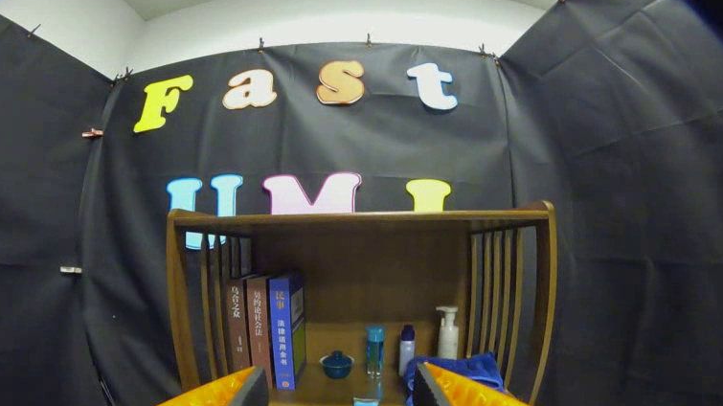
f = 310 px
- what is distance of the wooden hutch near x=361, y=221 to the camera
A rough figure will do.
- ~43 cm
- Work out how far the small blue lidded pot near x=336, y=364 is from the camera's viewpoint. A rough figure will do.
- ~57 cm
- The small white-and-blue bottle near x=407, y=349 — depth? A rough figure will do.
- ~58 cm
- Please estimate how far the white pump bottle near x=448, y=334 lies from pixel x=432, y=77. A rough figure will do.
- ~129 cm
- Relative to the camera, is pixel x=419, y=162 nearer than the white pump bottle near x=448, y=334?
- No
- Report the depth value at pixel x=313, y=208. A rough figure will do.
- ~111 cm
